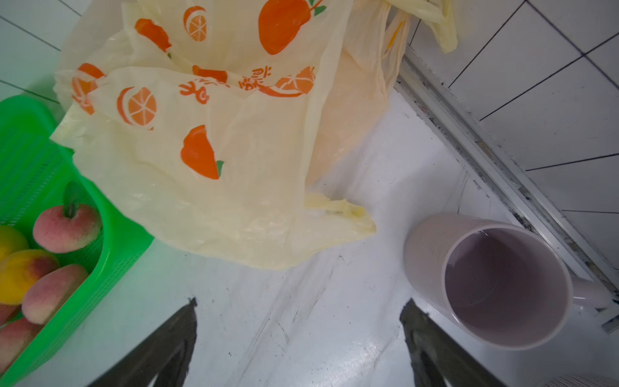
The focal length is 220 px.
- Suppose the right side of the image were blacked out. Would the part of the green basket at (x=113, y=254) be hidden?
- No.
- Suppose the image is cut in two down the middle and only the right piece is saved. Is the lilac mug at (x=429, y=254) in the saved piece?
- Yes.
